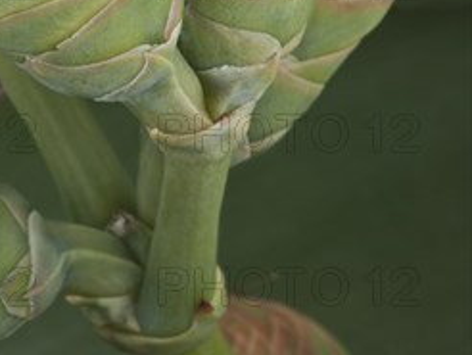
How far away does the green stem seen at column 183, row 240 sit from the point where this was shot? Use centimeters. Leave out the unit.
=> 30.0
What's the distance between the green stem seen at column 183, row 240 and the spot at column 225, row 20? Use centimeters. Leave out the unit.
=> 3.3
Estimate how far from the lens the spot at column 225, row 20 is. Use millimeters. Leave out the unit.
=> 279
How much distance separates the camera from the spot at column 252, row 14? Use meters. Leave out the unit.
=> 0.277
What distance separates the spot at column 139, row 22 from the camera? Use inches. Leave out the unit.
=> 10.5
